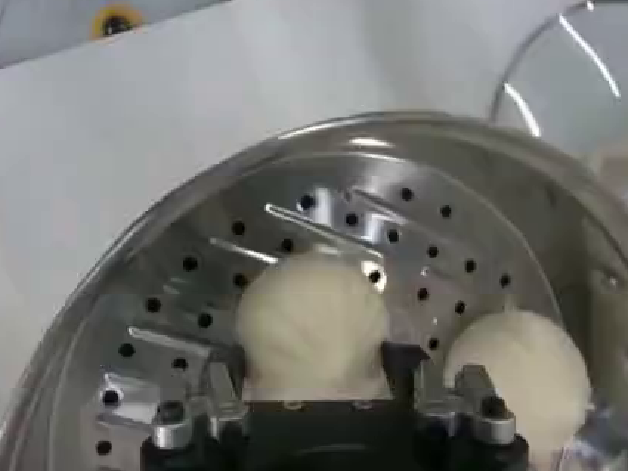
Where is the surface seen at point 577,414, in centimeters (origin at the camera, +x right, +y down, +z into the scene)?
(12.1, 8.2, 22.4)

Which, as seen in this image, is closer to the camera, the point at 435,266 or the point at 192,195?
the point at 192,195

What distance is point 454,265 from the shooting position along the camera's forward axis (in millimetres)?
261

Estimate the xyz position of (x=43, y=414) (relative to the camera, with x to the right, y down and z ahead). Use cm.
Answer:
(-11.2, 7.4, 19.2)

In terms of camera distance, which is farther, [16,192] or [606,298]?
[16,192]

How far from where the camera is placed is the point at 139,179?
0.351 meters

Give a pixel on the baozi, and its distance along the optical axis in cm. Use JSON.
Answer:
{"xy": [312, 325], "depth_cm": 18.3}

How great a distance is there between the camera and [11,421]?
0.135m

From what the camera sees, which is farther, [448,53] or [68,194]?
[448,53]

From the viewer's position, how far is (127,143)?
34.8cm

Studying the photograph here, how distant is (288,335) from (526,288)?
0.516 ft

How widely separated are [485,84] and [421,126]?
30.0 centimetres

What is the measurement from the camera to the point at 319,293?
187mm

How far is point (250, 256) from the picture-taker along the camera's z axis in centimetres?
22.7

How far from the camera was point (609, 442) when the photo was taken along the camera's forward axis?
0.844 ft

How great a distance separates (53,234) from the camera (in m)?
0.335

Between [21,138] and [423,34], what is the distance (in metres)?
0.330

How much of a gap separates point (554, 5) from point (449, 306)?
35.7 cm
